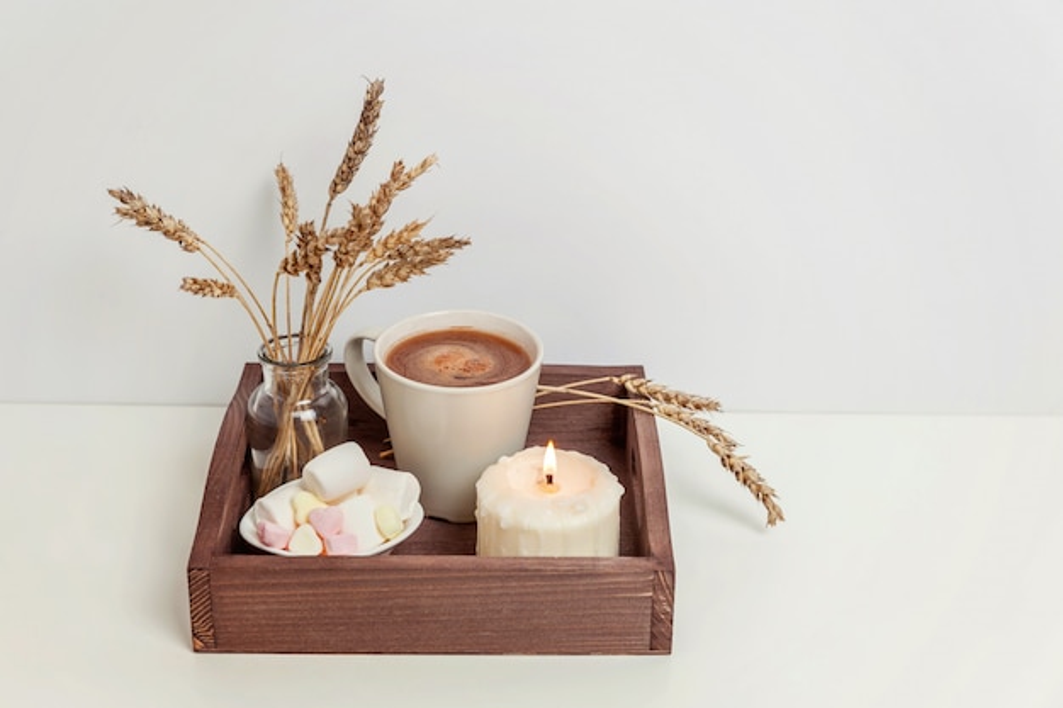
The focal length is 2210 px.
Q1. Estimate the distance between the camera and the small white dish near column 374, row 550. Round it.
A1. Roughly 116 cm from the viewpoint.

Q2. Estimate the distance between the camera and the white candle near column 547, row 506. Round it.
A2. Roughly 116 cm from the viewpoint.

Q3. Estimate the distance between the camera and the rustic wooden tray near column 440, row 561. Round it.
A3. Roughly 112 cm from the viewpoint.

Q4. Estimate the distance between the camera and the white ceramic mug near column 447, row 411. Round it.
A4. Roughly 121 cm from the viewpoint.

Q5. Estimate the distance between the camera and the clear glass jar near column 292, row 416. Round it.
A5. Roughly 123 cm from the viewpoint.

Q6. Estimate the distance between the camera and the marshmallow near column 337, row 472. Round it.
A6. Roughly 119 cm from the viewpoint.

